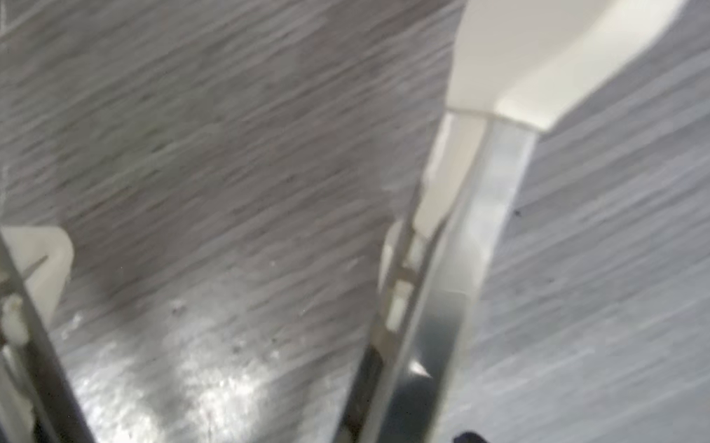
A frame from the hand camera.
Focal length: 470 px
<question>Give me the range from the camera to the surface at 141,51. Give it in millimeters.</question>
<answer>84mm, roughly.</answer>
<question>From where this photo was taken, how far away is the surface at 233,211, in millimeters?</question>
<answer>Roughly 97mm.</answer>
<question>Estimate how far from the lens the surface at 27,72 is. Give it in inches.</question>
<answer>About 3.1in.</answer>
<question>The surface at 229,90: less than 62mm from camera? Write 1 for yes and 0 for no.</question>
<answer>0</answer>
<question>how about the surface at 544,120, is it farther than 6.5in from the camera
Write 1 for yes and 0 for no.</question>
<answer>0</answer>
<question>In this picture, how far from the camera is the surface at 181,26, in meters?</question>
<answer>Roughly 0.085m from the viewpoint.</answer>
